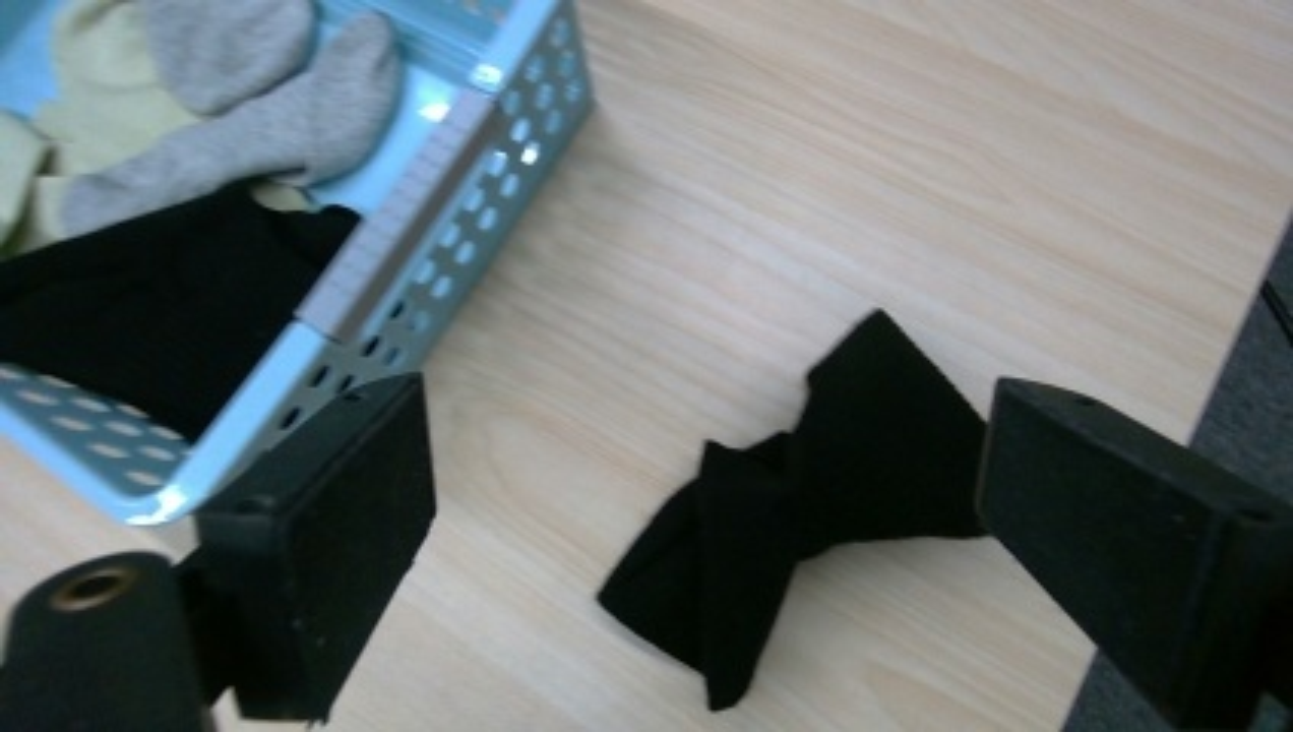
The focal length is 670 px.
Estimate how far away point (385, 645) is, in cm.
23.3
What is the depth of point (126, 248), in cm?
22.1
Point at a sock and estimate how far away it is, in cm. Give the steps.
Pixel: (824, 492)
Opposite edges: (654, 641), (960, 394)
Span in pixels = √((960 − 654)² + (641 − 394)²) = 393 px
Real span ≈ 12.0 cm
Depth = focal length × real span / span in pixels = 670 × 12.0 / 393 = 20.5 cm
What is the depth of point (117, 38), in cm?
30.0
